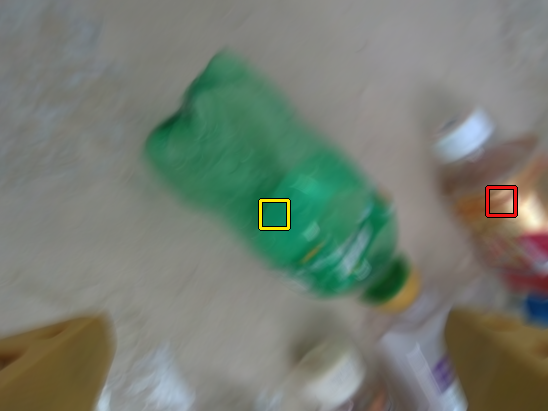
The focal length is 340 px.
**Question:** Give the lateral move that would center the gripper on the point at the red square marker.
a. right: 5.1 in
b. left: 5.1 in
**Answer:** a

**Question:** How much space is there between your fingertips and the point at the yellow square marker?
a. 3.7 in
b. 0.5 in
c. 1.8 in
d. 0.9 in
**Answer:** c

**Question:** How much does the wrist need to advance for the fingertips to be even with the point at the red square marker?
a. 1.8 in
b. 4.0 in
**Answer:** b

